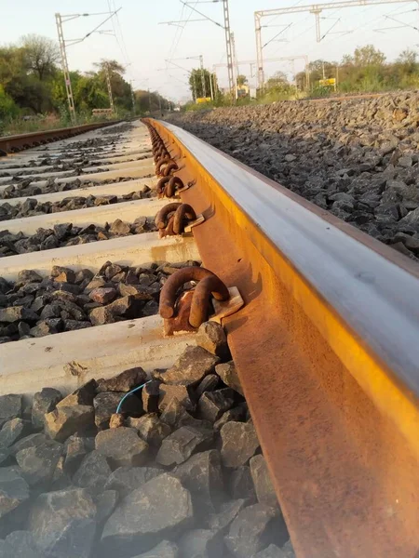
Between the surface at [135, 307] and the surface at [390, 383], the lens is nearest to the surface at [390, 383].
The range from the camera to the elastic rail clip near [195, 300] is 1.24 m.
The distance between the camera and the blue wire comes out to 1.22 m.
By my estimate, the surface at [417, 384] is 1.11 m from the camera.
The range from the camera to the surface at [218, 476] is 1.18 m.
